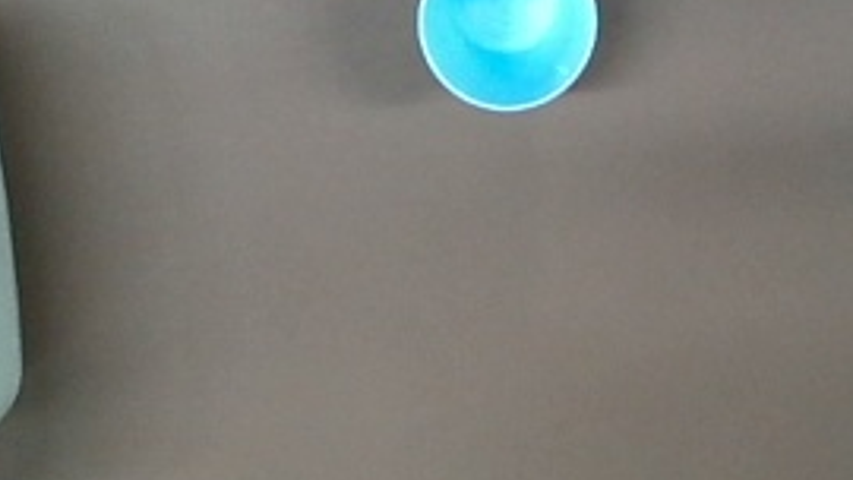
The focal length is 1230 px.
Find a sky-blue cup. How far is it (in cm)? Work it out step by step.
Position in the image: (510, 11)
Edge pixels: (418, 23), (595, 23)
Apparent size = 595 - 418 = 177 px
Physical size ≈ 8.2 cm
Distance from the camera = focal length · physical size / apparent size = 1230 · 8.2 / 177 = 57.0 cm
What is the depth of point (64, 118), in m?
0.621
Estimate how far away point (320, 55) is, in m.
0.615
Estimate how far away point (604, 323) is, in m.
0.645
